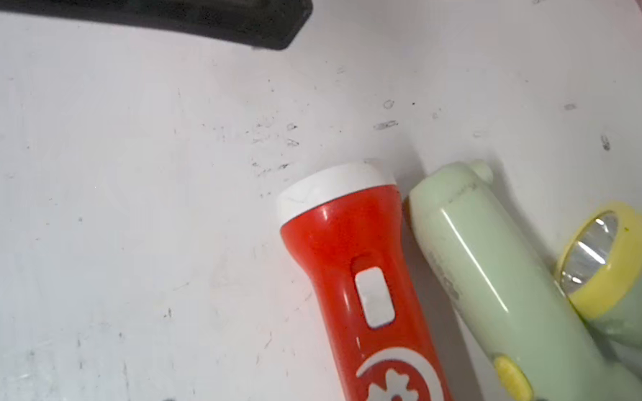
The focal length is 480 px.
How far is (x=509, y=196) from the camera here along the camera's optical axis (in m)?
0.221

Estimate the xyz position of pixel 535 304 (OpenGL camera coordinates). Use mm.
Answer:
(77, -34, -171)

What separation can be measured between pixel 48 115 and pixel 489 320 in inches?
8.16

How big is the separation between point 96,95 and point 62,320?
0.309 feet

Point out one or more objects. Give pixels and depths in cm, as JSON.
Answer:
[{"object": "red flashlight", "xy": [378, 343], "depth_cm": 16.8}]

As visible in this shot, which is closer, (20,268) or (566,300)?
(566,300)

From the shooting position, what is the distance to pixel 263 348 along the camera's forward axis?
202 mm

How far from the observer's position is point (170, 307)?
206 mm

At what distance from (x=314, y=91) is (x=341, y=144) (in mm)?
29

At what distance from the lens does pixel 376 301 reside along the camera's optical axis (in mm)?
170

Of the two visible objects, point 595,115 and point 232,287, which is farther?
point 595,115

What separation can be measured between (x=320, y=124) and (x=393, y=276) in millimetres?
85

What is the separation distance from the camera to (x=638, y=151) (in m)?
0.228

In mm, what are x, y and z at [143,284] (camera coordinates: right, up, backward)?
(-71, -31, -208)

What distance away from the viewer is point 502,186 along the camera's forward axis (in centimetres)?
22.2

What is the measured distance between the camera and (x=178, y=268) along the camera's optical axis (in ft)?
0.690

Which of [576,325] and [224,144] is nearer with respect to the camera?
[576,325]

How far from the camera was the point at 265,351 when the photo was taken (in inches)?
7.93
